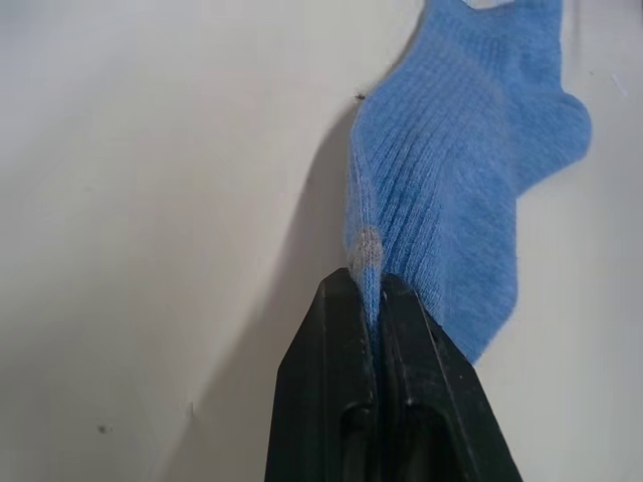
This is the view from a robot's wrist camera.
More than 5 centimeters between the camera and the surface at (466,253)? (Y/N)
Y.
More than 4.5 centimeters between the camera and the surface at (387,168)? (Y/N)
Y.
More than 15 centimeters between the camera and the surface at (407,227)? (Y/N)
N.
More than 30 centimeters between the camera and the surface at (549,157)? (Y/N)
N.
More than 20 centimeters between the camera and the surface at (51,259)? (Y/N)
N.
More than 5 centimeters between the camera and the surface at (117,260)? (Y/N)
Y.
